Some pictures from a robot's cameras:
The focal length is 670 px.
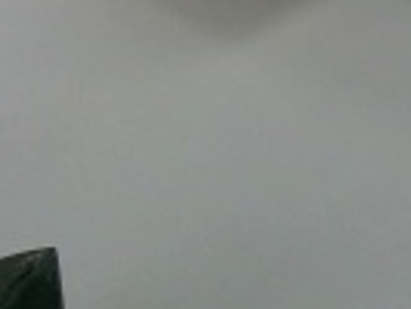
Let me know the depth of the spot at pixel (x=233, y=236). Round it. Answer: around 18 cm
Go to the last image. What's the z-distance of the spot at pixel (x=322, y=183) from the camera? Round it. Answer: around 19 cm
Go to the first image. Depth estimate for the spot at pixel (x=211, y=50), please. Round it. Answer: around 25 cm
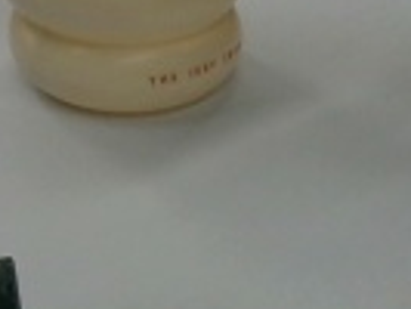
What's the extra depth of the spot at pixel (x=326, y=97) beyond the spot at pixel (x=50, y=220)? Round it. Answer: around 7 cm
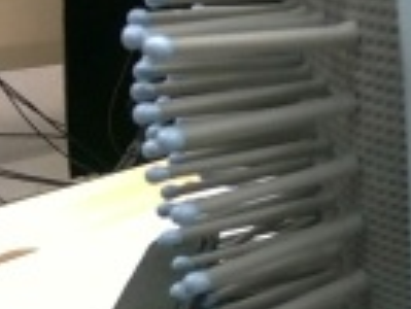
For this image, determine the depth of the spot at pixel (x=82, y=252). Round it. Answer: around 45 cm
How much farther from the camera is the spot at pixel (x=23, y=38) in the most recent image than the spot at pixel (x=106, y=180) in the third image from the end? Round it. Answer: 162 cm
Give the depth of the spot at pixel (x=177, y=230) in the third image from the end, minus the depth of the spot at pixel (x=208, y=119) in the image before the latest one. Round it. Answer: -11 cm
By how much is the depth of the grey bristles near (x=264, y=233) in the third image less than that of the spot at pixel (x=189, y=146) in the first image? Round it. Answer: 13 cm
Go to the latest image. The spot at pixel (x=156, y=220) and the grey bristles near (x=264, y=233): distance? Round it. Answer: around 43 cm
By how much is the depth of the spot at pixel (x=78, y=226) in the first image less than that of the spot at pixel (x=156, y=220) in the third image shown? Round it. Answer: 31 cm
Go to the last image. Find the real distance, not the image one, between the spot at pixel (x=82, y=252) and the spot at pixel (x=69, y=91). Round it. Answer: around 116 cm
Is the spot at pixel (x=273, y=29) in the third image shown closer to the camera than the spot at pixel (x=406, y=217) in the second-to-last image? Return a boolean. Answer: true
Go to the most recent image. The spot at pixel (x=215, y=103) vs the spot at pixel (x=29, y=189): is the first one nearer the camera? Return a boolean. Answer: true
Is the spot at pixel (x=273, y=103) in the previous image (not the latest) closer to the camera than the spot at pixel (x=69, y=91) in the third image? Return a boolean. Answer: true
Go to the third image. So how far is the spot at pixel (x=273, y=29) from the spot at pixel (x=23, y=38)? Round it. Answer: around 183 cm
